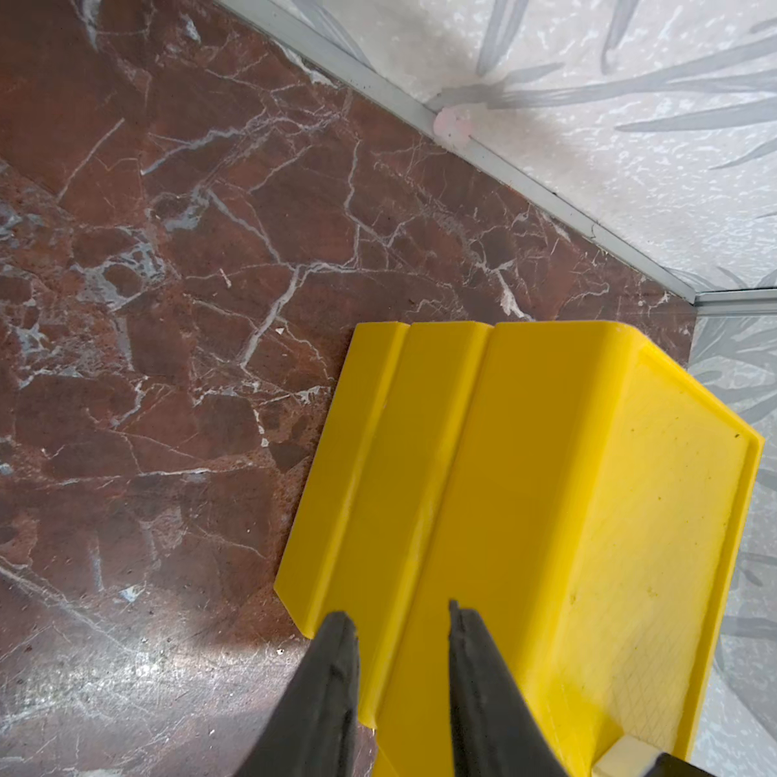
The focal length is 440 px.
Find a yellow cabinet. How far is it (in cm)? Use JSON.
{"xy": [557, 471], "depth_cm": 17.0}
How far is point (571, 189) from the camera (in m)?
0.50
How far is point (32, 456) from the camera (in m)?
0.25
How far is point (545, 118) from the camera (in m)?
0.39
